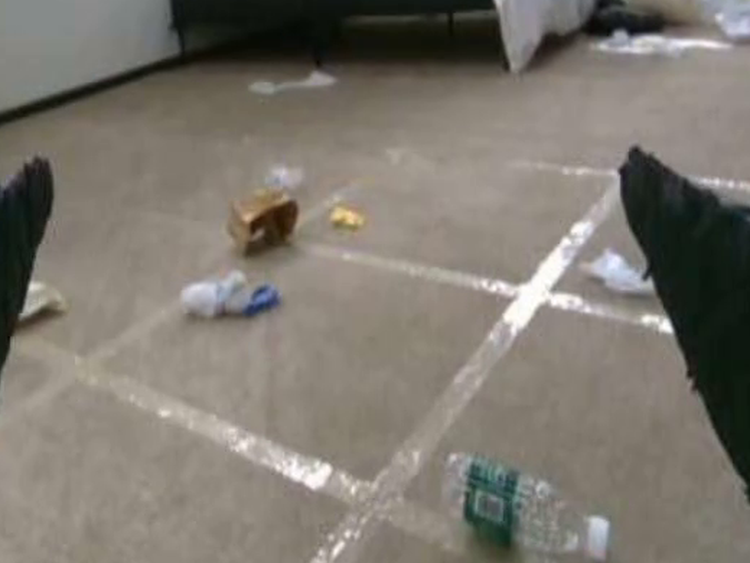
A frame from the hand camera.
Can you estimate how long the bottle at x=511, y=508 is? Answer: close to 201mm
depth of the bottle at x=511, y=508 Answer: I'd say 762mm.
